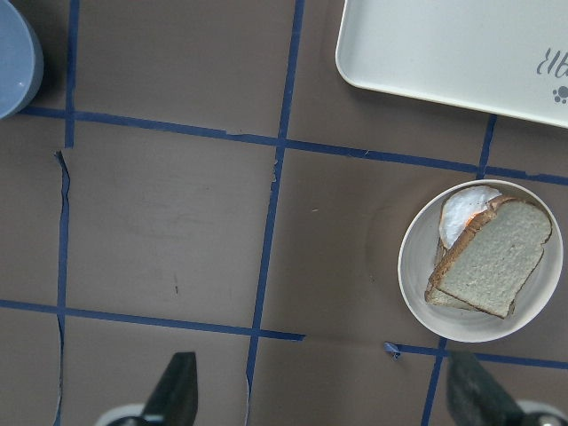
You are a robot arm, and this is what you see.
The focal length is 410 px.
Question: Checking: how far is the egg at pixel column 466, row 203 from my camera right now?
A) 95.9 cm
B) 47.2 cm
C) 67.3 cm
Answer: B

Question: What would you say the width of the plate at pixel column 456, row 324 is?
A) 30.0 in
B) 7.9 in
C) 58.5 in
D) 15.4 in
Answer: B

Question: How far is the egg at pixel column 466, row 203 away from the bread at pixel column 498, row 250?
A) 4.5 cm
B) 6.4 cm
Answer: B

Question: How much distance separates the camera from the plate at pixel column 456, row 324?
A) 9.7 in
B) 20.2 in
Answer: B

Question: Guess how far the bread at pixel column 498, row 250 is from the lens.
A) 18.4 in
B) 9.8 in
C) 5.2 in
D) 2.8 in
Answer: A

